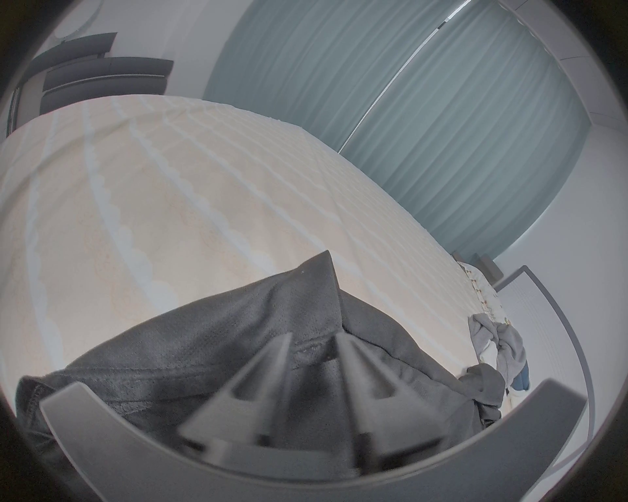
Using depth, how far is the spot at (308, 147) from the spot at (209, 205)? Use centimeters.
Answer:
Roughly 56.2 cm.
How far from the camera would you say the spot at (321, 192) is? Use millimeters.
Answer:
313 mm, roughly.
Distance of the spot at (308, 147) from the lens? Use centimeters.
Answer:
57.9 cm from the camera.
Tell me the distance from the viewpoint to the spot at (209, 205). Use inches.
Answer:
Around 5.6 in.
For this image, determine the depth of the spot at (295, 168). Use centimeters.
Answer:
Roughly 32.8 cm from the viewpoint.
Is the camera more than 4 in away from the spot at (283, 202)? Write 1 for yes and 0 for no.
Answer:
1
